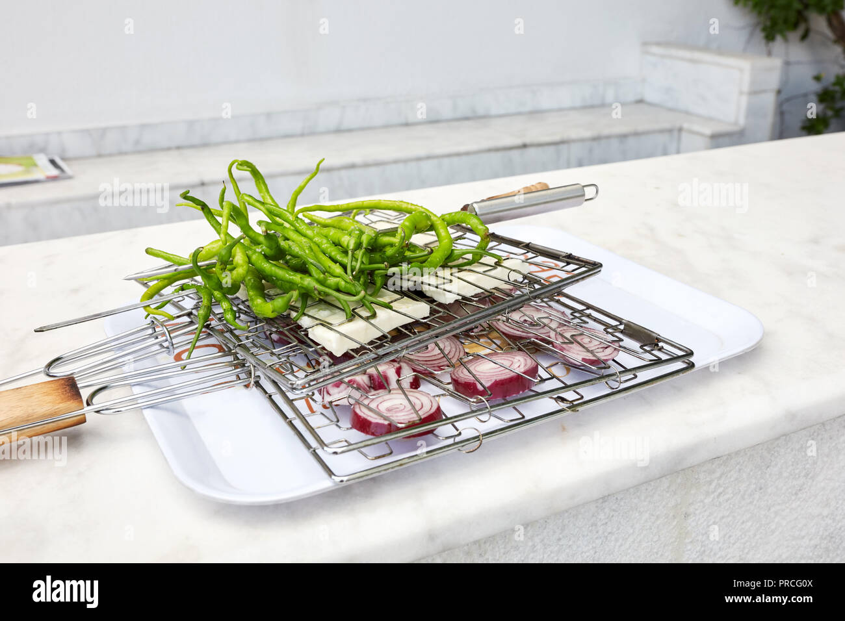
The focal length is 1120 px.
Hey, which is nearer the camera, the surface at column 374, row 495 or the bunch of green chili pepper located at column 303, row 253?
The surface at column 374, row 495

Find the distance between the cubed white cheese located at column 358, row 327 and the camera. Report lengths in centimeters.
About 80.8 centimeters

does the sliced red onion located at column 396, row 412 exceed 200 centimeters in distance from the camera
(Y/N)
N

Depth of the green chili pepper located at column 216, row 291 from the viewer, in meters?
About 0.857 meters

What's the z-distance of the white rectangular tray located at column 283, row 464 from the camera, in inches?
About 29.9 inches

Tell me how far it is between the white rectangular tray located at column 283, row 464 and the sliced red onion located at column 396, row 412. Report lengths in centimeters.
About 8.4 centimeters

